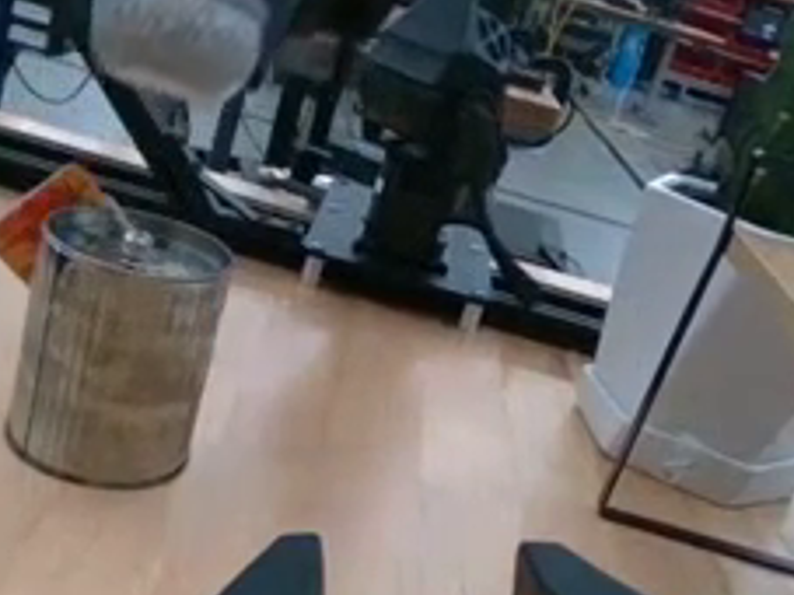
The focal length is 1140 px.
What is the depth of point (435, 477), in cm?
52.7
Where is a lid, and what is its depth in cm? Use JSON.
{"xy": [131, 243], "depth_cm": 45.8}
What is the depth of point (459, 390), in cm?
63.1
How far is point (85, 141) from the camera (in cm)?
80.2
